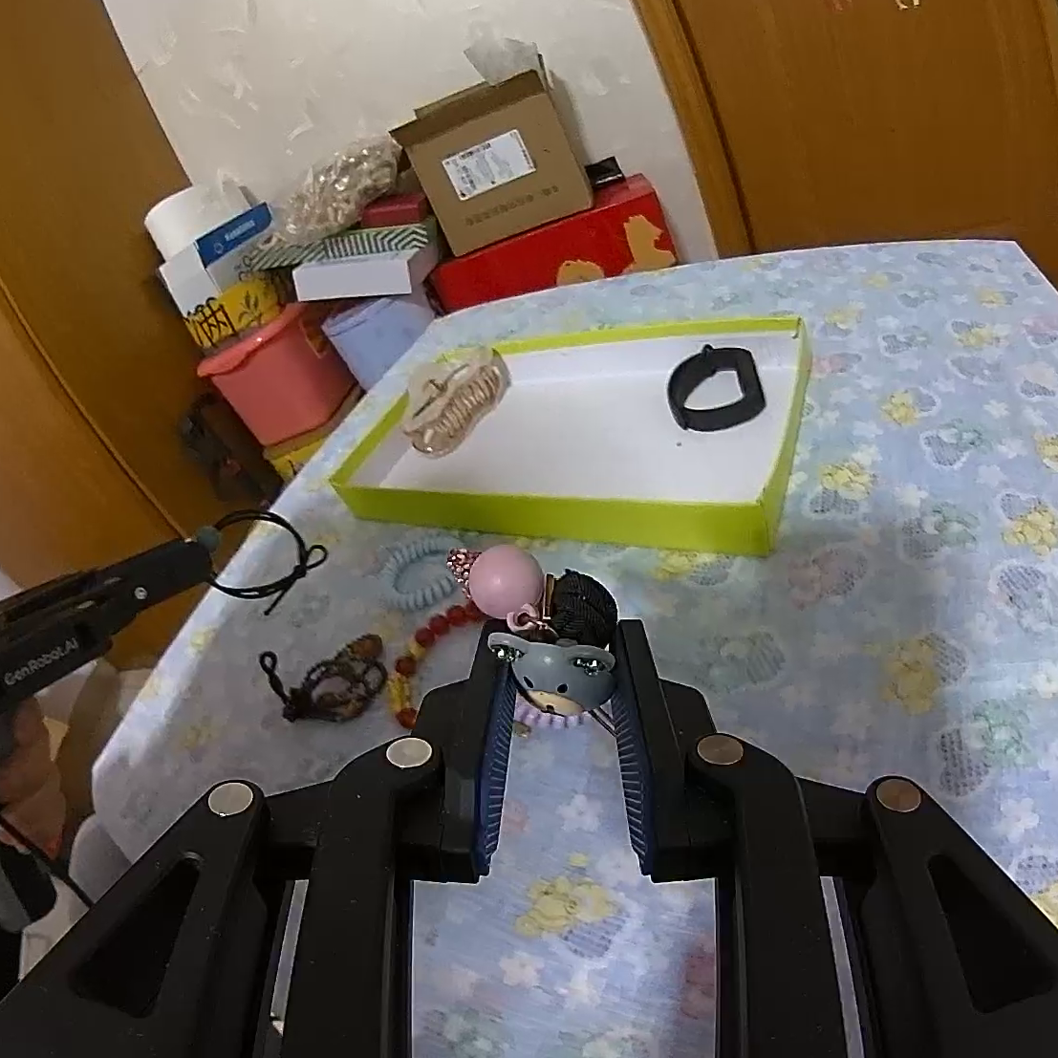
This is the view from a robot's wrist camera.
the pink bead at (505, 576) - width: 0.7 inches.
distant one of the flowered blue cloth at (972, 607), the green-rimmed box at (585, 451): The green-rimmed box.
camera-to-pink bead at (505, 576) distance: 4.8 inches.
